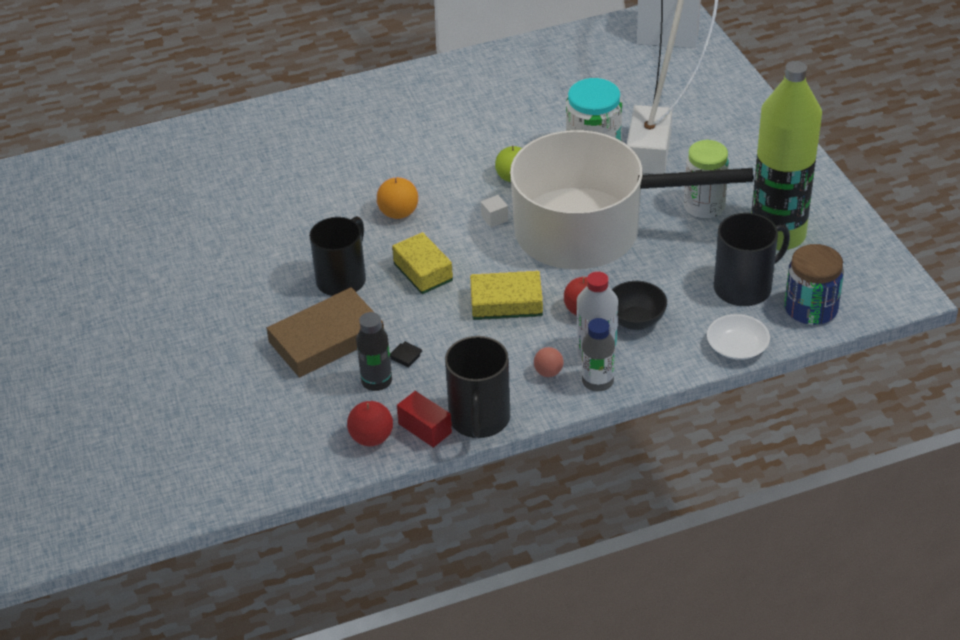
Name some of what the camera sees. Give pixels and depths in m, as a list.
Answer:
- sponge (506, 295): 2.527 m
- mug (478, 397): 2.292 m

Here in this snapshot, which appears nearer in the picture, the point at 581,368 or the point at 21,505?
the point at 21,505

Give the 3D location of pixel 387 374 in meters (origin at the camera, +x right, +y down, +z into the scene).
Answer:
(-0.131, 0.077, 2.430)

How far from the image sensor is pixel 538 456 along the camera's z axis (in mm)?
3572

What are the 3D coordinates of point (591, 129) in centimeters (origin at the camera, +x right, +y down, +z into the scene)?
(17.7, -30.2, 270.8)

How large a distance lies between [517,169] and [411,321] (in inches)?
11.91

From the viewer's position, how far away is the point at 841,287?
247.8cm

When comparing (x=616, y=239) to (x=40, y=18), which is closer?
(x=616, y=239)

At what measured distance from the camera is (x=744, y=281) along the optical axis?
2.50 meters

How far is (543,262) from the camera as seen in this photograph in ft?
8.61

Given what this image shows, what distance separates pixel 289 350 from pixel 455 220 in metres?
0.39

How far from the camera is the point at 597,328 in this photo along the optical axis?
7.748ft

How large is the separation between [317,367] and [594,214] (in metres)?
0.47

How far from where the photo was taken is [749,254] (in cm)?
246.8

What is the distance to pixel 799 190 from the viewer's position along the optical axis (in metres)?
2.55

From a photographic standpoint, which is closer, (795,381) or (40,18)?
(795,381)

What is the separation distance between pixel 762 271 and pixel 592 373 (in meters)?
0.31

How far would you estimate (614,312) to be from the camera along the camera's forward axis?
2.41 m
